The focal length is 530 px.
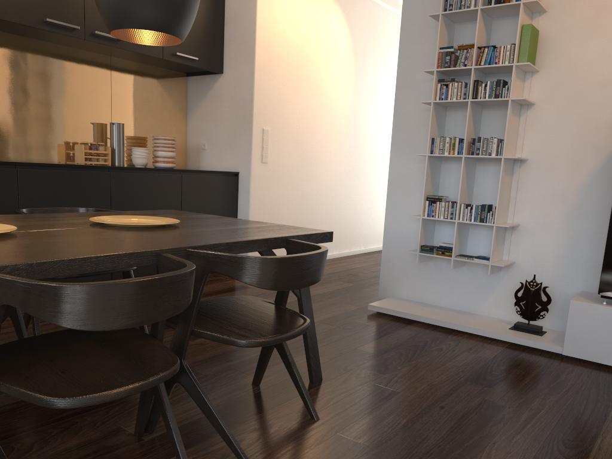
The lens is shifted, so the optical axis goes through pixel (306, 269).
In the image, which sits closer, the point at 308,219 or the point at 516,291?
the point at 516,291

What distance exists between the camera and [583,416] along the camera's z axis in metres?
2.18

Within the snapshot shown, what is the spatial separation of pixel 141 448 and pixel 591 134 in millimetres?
2842

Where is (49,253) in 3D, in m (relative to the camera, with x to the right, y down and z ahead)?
(-0.69, -0.04, 1.41)

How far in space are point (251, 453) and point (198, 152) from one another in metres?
3.74

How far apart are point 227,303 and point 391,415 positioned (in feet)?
2.57

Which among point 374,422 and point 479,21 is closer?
point 374,422

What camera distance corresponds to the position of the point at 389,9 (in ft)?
19.6

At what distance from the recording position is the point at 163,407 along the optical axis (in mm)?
1629

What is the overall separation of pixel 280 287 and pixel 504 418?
3.71 feet

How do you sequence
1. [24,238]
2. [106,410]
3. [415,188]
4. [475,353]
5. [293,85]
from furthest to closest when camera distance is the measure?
[293,85] > [415,188] > [475,353] > [106,410] > [24,238]

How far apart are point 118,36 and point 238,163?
2547mm

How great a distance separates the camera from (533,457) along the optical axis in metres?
1.83

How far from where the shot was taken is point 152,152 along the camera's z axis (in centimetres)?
475

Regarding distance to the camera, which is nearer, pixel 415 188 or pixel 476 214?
pixel 476 214

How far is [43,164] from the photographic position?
10.8ft

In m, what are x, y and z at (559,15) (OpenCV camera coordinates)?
(1.45, -1.45, 3.03)

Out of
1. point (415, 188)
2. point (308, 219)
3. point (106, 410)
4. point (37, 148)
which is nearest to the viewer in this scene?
point (106, 410)

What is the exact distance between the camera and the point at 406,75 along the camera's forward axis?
3628 mm

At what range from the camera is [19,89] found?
3786mm

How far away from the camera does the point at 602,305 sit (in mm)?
2762

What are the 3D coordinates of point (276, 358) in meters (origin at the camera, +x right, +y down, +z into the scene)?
(-0.15, 0.45, 2.65)

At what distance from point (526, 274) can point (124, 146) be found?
10.6ft
